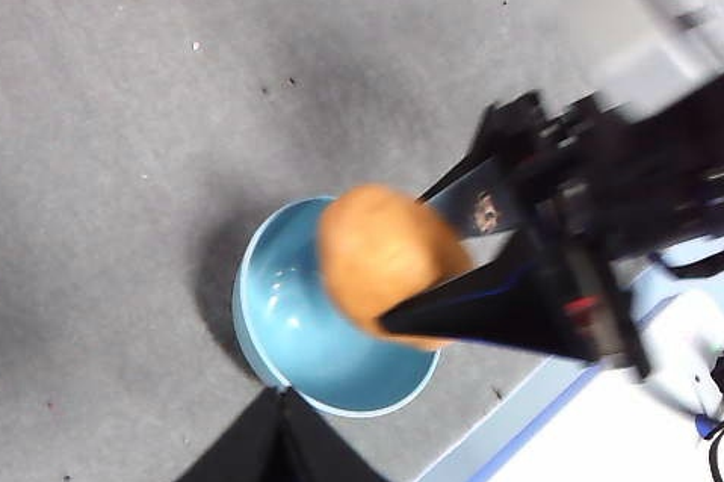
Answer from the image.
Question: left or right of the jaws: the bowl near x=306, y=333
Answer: right

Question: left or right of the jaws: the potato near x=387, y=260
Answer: right

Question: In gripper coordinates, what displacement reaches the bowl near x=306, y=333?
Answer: right by 1.5 cm, down by 10.2 cm, forward by 25.6 cm

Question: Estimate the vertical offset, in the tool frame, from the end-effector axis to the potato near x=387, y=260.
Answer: down by 2.4 cm

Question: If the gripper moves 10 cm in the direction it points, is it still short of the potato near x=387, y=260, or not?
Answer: yes

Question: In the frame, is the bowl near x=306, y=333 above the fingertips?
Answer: yes

